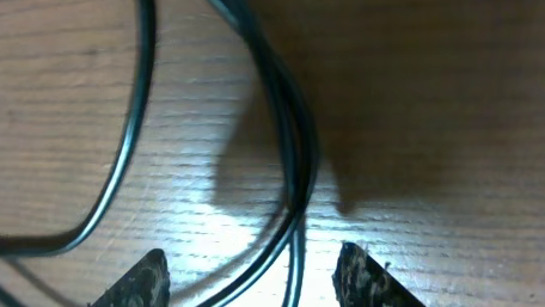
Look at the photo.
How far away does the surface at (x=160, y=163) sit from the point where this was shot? The surface at (x=160, y=163) sits about 11.9 centimeters away.
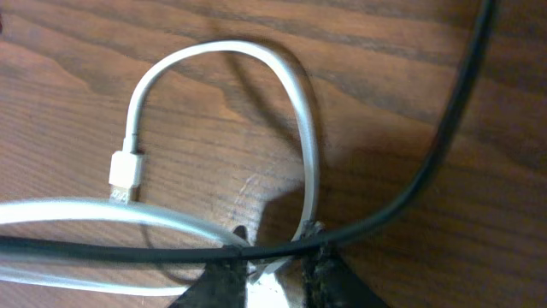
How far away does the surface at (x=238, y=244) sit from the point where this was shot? The surface at (x=238, y=244) sits about 8.2 centimeters away.
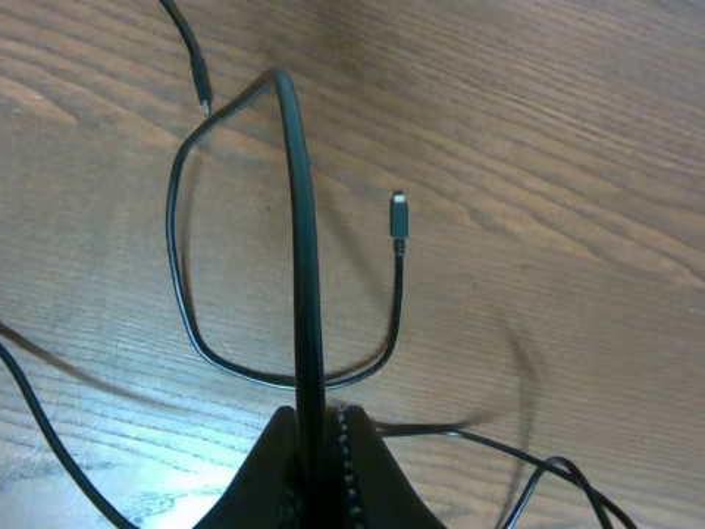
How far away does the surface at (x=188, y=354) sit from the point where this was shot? The surface at (x=188, y=354) sits about 26.9 centimeters away.
